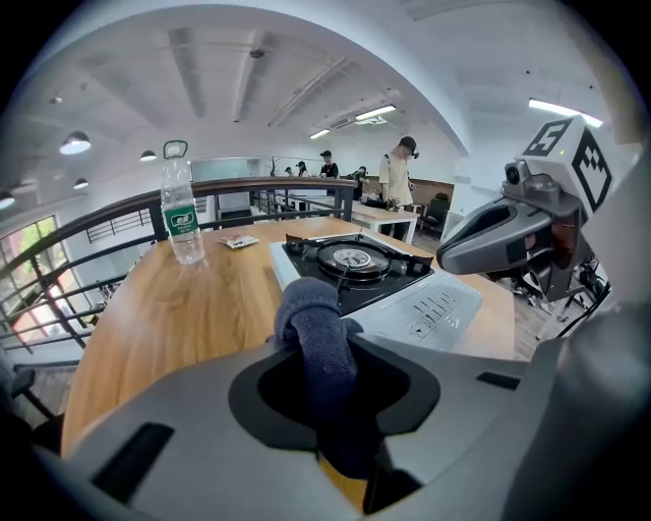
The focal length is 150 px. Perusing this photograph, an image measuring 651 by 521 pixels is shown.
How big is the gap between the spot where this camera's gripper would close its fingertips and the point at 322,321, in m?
0.036

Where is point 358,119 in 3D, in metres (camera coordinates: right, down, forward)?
(0.812, -3.521, 3.023)

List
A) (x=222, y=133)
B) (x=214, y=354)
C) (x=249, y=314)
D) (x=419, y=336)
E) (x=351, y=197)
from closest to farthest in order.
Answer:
(x=419, y=336) → (x=214, y=354) → (x=249, y=314) → (x=351, y=197) → (x=222, y=133)

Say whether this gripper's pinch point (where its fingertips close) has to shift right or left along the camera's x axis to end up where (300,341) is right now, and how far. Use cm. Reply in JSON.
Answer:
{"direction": "left", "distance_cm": 2.1}

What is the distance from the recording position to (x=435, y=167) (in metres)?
3.083

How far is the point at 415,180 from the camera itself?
3.692 m

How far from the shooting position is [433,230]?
11.358ft

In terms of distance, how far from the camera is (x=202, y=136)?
340.5 centimetres

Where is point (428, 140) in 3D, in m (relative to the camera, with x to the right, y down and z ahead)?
(2.678, -3.106, 2.970)

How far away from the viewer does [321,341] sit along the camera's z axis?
0.072 metres

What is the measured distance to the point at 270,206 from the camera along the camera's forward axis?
11.204ft

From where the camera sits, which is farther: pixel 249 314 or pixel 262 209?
pixel 262 209

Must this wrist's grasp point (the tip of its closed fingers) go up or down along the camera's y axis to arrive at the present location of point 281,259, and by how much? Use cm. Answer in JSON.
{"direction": "up", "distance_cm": 5.3}

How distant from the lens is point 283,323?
8.4cm

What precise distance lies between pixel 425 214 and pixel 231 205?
22.125ft

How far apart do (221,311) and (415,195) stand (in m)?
4.889

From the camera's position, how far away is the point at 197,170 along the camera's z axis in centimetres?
425.5

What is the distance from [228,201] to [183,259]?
254.63 inches

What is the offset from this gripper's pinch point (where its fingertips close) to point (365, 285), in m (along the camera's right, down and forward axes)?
(0.044, -0.019, 0.089)

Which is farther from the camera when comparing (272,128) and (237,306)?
(272,128)

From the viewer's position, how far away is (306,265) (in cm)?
24.1

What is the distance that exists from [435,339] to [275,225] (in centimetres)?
74.8

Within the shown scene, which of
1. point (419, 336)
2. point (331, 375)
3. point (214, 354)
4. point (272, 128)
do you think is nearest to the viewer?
point (331, 375)

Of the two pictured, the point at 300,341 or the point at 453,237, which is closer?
the point at 300,341

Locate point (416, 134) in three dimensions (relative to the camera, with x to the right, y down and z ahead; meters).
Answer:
(2.467, -3.415, 3.147)

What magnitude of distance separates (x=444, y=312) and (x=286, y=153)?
665.6 cm

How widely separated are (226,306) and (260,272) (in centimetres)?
12.6
